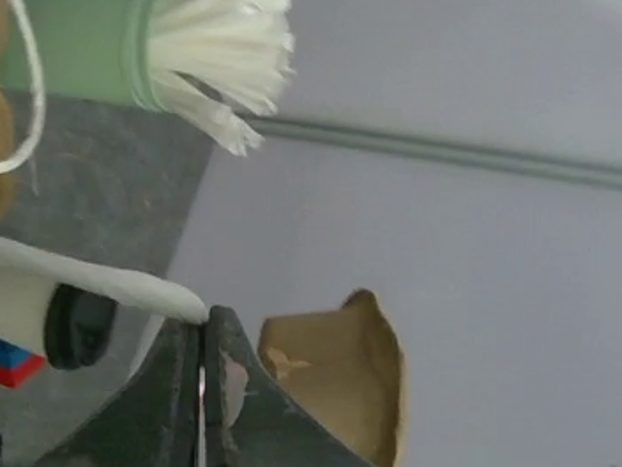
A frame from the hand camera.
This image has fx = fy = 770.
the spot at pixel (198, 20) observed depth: 54.0 centimetres.
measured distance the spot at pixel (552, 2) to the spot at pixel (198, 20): 44.9 centimetres.
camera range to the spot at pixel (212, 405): 9.3 centimetres.
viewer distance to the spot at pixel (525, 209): 105.2 centimetres.
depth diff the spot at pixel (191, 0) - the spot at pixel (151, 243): -43.1 centimetres.
